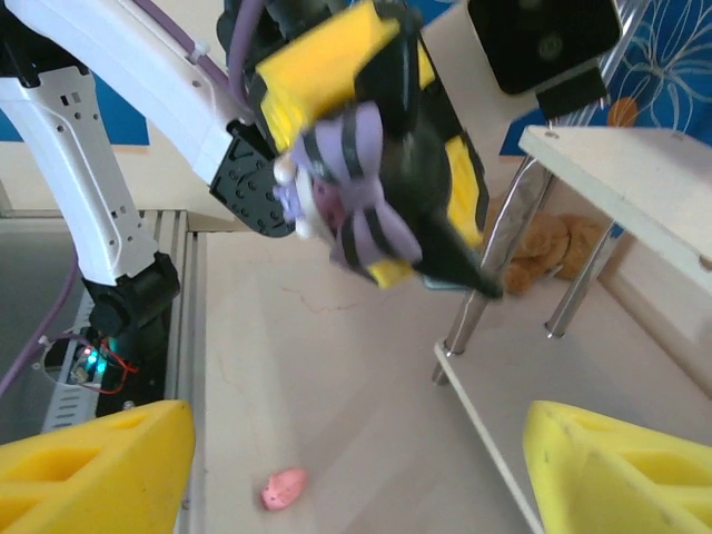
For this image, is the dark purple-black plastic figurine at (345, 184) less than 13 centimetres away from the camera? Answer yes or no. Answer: yes
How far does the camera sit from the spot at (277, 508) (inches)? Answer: 17.0 inches
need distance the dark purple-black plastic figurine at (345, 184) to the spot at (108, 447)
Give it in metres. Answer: 0.060 metres
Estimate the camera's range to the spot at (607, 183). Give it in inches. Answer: 12.3 inches
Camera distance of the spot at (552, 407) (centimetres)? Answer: 8.5 centimetres
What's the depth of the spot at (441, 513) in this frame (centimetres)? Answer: 45.7 centimetres
